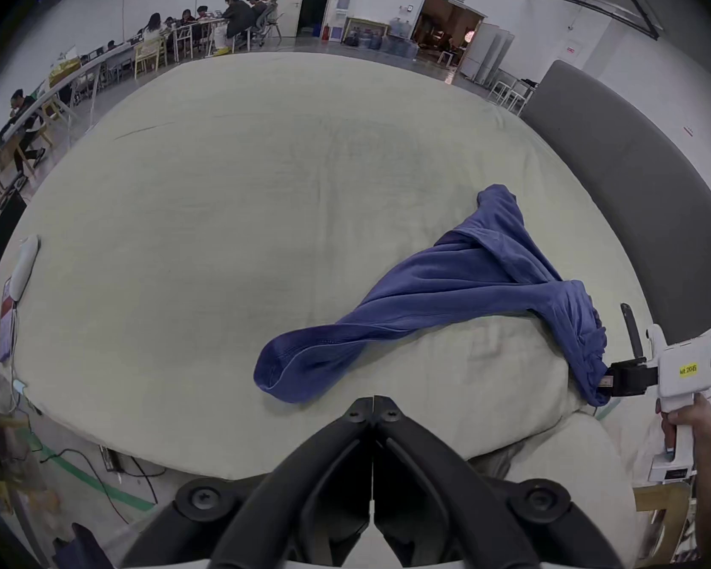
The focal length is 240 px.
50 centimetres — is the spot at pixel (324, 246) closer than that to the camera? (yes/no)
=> Yes.
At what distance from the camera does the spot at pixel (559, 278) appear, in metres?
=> 0.289
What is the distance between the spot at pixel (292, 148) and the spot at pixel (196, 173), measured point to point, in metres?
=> 0.156
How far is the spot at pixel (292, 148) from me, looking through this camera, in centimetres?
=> 34.5
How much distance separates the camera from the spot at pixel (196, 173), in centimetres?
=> 28.8
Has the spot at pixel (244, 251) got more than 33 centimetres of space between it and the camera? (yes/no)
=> No.
